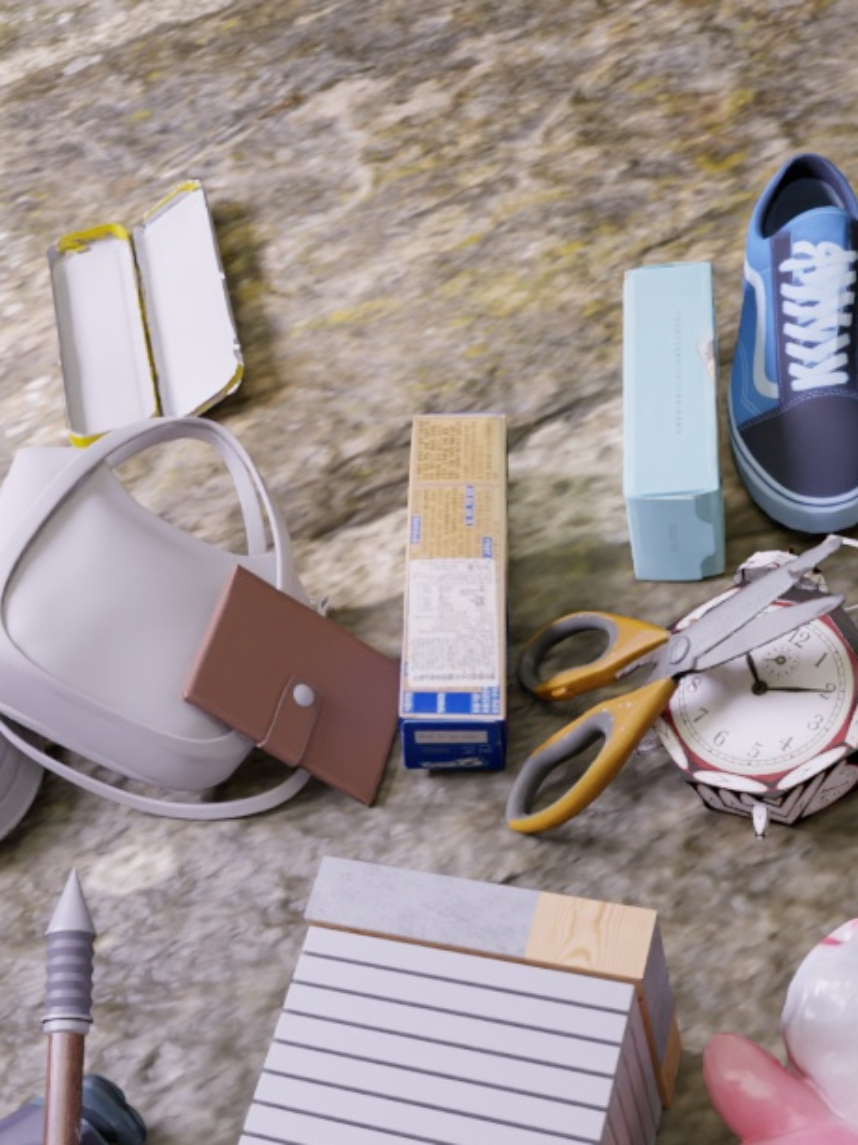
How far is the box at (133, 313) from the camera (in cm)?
114.8
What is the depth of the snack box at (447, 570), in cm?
93.5
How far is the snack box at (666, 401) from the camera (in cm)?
95.6
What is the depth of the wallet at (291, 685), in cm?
90.5
